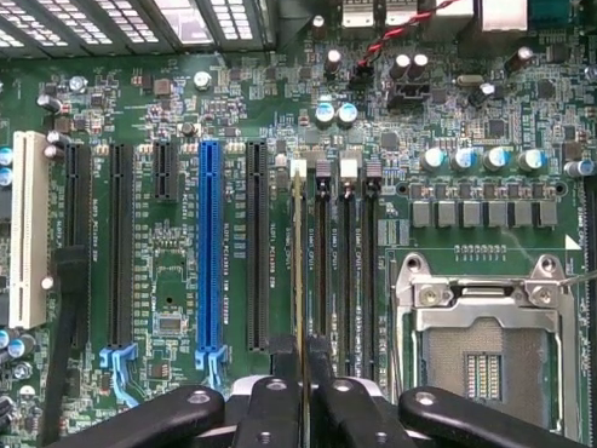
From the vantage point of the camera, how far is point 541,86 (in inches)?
8.35

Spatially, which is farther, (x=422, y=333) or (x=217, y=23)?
(x=422, y=333)

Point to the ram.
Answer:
(298, 274)

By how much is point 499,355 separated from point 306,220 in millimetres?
100

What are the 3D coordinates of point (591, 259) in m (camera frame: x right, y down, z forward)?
(0.124, 0.015, 0.209)

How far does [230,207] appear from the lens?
213mm

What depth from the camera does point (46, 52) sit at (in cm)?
20.9

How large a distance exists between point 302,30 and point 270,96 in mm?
34

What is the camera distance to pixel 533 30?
213 millimetres

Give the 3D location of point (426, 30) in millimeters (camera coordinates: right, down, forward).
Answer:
(54, -81, 201)

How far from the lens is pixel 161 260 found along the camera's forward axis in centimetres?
21.4

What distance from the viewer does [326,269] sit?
0.211 metres

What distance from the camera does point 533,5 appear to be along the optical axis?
20.5 centimetres

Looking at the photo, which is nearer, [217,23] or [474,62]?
[217,23]

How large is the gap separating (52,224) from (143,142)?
5.7 cm

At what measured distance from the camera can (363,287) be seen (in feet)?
0.693

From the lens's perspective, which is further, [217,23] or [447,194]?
[447,194]

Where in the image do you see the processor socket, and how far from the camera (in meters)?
(483,351), 0.209 meters

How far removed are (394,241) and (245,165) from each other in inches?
2.89
